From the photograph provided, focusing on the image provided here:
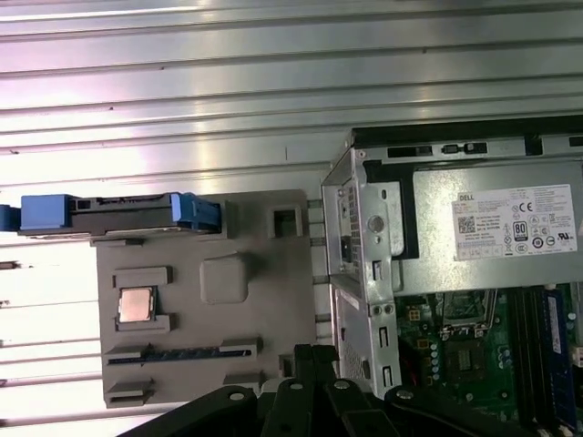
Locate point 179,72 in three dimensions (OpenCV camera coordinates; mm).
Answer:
(-117, -161, 385)

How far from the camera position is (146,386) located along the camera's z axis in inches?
13.77

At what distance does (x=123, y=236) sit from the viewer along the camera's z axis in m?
0.252

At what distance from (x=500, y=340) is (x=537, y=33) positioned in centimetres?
33.7

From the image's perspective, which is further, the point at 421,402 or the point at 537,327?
the point at 537,327

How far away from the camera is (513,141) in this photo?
216 mm

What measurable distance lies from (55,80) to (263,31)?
9.03 inches

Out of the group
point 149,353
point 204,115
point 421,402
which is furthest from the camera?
point 204,115

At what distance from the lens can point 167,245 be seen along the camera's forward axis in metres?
0.367

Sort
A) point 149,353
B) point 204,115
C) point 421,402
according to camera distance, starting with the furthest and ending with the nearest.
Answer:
point 204,115 → point 149,353 → point 421,402

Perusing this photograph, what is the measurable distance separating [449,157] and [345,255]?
152mm

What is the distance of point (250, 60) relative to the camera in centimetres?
38.7

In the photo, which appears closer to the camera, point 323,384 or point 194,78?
point 323,384

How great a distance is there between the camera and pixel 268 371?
36.5 centimetres

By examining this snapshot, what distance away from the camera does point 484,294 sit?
0.347 metres

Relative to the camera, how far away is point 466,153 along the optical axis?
215 millimetres

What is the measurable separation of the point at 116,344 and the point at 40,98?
0.271 m

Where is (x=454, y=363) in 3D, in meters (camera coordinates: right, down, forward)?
(0.164, 0.141, 0.358)

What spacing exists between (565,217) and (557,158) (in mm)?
37

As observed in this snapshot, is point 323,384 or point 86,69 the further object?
point 86,69

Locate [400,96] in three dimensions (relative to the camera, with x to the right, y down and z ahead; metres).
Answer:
(0.120, -0.136, 0.389)

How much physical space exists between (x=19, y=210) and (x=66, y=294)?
185mm

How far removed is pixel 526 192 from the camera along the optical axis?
0.224 m
